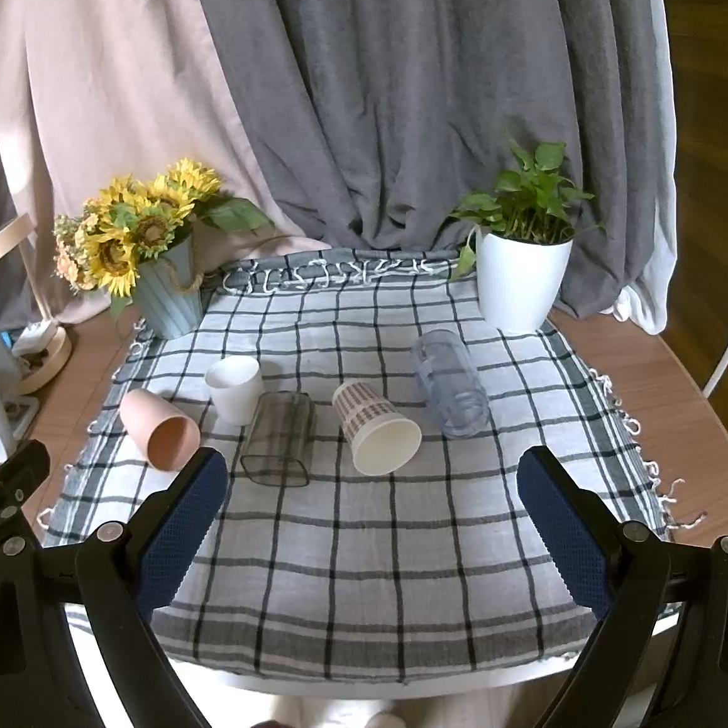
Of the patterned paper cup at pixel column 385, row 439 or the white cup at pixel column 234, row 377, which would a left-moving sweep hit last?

The white cup

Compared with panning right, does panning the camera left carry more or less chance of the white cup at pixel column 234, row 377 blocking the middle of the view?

More

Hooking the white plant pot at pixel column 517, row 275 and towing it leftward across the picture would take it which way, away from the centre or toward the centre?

Toward the centre

